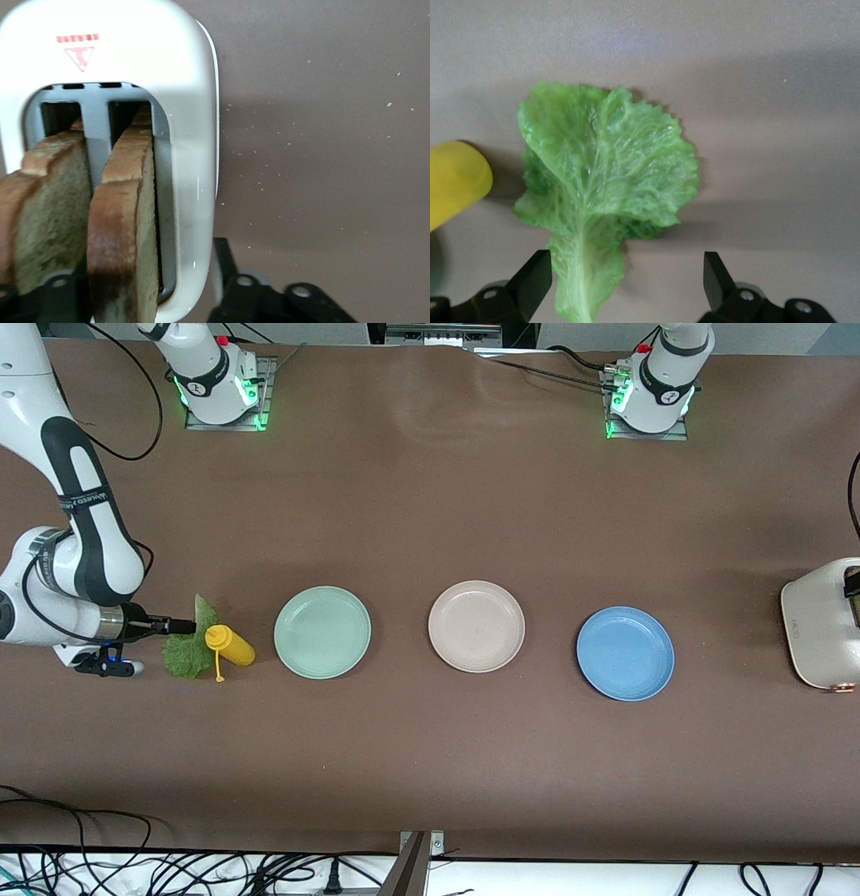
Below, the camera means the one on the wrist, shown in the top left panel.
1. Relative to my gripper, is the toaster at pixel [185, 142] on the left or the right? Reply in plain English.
Right!
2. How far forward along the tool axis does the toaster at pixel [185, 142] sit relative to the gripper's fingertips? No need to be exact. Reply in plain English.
About 1 cm, forward only.
